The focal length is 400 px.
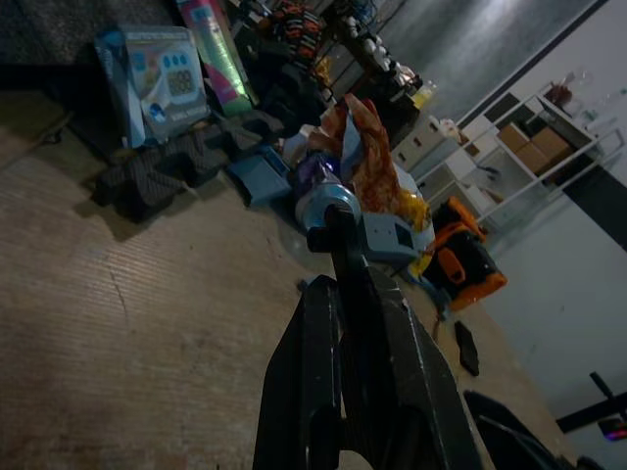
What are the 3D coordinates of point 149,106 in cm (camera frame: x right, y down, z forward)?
(-11.2, -8.5, 26.5)

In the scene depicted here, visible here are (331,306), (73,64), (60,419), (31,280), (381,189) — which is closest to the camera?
(331,306)

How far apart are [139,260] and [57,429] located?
0.324 ft

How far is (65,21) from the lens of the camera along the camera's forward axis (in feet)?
0.768

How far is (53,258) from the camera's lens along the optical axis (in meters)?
0.193

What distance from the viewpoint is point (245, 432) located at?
0.204m

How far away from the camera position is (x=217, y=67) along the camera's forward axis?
0.362 m

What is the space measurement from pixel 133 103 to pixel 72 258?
0.109 metres

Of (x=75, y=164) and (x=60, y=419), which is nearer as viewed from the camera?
(x=60, y=419)

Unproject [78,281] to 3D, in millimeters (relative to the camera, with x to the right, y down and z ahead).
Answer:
(-117, 24, 194)

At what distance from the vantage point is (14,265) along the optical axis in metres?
0.177

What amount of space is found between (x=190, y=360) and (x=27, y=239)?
9.8cm

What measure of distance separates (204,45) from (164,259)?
212 mm

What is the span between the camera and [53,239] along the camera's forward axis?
0.200 meters

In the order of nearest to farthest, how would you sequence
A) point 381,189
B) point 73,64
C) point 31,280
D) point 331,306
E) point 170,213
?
1. point 331,306
2. point 31,280
3. point 73,64
4. point 170,213
5. point 381,189

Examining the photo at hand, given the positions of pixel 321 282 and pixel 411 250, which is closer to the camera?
pixel 321 282

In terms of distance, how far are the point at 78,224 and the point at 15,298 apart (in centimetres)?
5.7

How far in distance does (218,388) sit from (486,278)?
39.0cm

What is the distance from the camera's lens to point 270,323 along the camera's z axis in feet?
0.897

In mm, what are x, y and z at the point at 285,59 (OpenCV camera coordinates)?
(-34, -183, 419)

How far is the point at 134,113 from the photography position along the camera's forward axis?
0.822 ft

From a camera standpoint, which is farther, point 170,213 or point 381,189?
point 381,189

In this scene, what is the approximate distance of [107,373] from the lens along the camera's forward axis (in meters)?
0.176
